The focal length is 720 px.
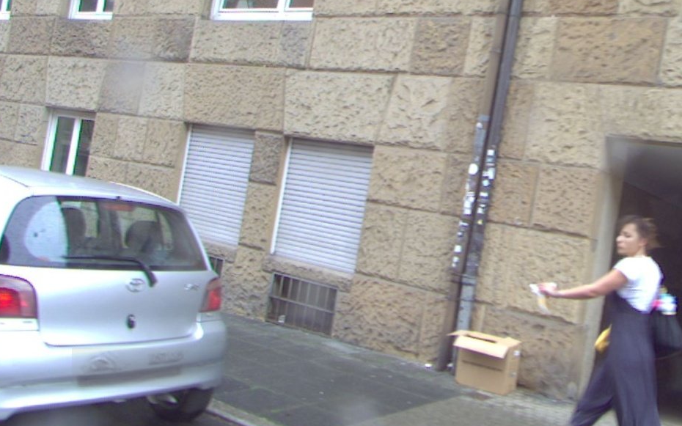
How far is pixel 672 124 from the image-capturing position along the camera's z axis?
589cm

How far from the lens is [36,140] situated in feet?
41.2

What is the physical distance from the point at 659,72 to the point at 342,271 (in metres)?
4.04

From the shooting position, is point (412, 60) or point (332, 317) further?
point (332, 317)

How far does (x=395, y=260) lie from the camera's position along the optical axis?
7710 millimetres

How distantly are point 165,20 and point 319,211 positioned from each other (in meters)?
3.91

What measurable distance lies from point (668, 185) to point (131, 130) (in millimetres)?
7511

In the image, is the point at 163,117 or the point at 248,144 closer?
the point at 248,144

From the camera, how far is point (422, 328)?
292 inches

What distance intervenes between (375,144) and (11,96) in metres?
7.81

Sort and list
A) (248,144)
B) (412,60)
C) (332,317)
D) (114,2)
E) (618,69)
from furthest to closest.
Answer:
(114,2), (248,144), (332,317), (412,60), (618,69)

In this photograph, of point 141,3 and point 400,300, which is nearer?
point 400,300

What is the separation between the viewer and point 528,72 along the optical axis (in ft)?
22.6

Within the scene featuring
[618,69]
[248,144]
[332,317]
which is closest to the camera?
[618,69]

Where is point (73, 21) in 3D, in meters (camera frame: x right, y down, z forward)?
(-4.16, -2.94, 12.61)

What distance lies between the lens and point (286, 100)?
8.93 metres

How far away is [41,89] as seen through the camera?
497 inches

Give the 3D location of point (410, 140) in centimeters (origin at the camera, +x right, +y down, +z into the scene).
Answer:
(75, -75, 772)

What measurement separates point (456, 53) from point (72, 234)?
4058 mm

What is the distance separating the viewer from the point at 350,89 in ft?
27.4

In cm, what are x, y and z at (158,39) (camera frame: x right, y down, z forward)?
(-247, -233, 1077)

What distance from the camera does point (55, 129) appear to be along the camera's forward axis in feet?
41.3

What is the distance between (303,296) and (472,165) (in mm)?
2799
